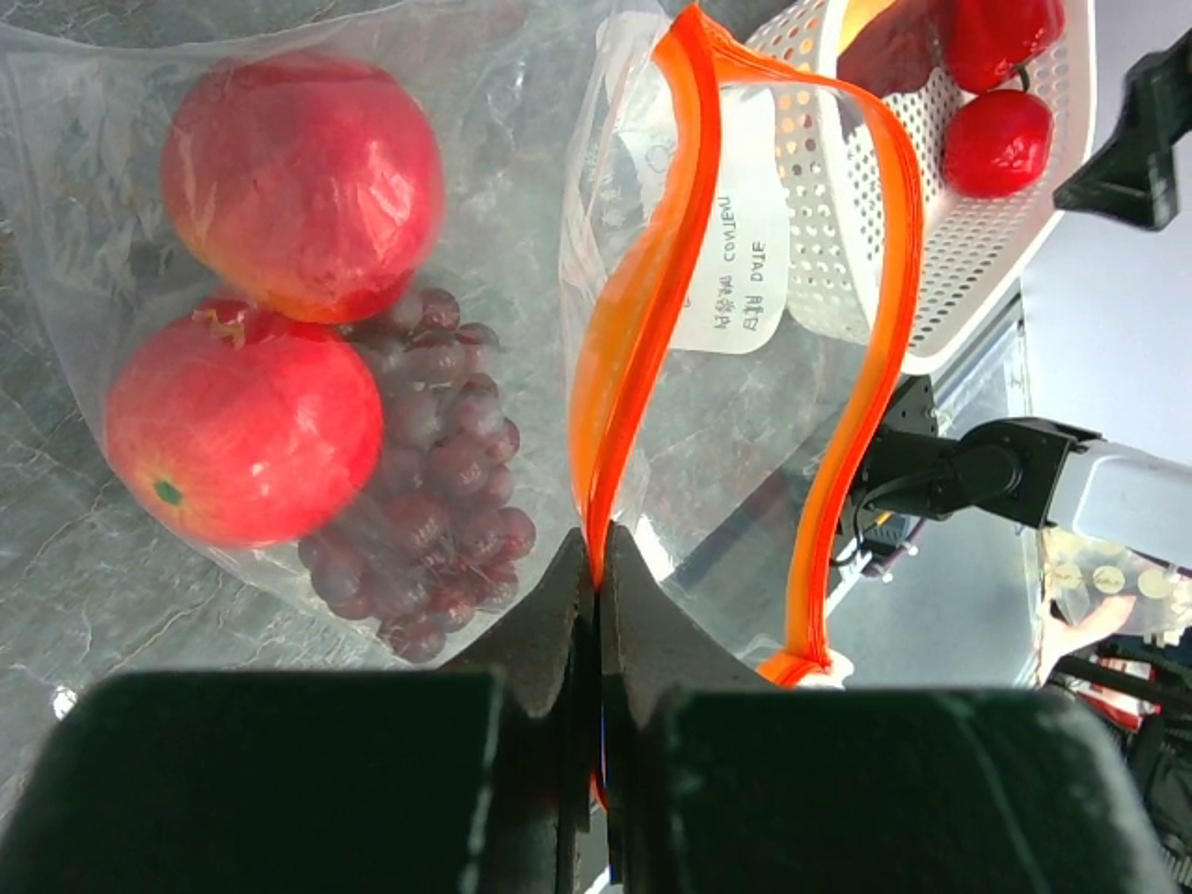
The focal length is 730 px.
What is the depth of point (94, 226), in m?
0.240
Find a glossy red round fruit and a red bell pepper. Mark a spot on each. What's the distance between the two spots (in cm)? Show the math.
Glossy red round fruit: at (999, 138), depth ≈ 53.2 cm
Red bell pepper: at (995, 36), depth ≈ 50.9 cm
Offset in the image plane ≈ 6.4 cm
Depth offset = 53.2 − 50.9 = 2.3 cm
Distance = √(offset in the image plane² + depth offset²) = √(6.4² + 2.3²) = 6.8 cm
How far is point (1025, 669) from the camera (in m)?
0.908
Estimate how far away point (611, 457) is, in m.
0.130
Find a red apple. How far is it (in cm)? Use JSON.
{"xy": [243, 423], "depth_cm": 21.1}
